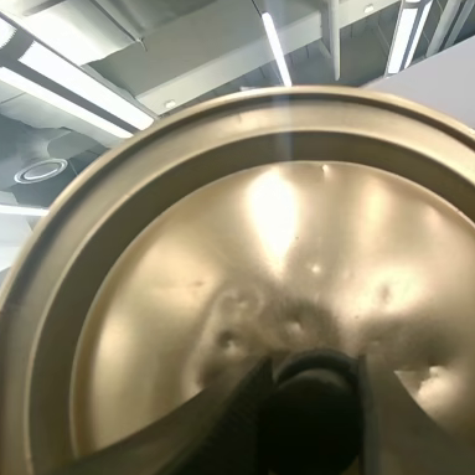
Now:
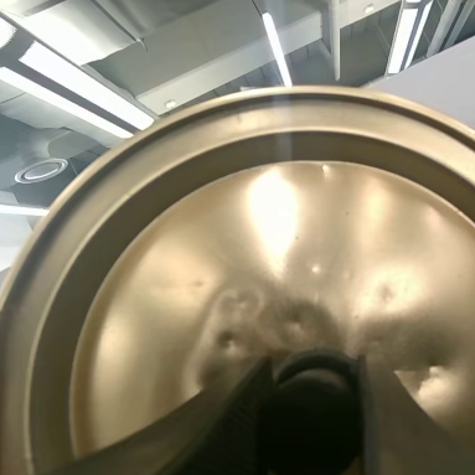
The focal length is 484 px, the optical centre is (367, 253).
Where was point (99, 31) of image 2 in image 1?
[99, 31]
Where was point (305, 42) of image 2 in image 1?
[305, 42]
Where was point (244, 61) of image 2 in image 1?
[244, 61]
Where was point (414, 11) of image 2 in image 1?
[414, 11]
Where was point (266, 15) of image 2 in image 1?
[265, 15]
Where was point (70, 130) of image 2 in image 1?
[69, 130]
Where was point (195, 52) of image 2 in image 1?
[195, 52]
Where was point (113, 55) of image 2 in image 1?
[113, 55]
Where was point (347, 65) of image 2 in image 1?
[347, 64]
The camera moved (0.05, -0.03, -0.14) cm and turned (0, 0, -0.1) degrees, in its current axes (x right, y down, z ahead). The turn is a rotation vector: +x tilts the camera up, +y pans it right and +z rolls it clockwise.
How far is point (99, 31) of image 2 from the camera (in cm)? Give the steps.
Same point in image 1: (99, 31)
Lens distortion: small
Without the rotation = (99, 31) rotated by (0, 0, 0.1) degrees = (99, 31)
Parallax in x = 99 - 99 = 0 px, too small to triangulate
Estimated depth ≈ 225.2 cm
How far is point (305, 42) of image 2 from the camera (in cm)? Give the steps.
Same point in image 1: (305, 42)
Lens distortion: small
Without the rotation = (305, 42) rotated by (0, 0, 0.1) degrees = (305, 42)
Parallax in x = 305 - 305 = 0 px, too small to triangulate
Estimated depth ≈ 309.6 cm
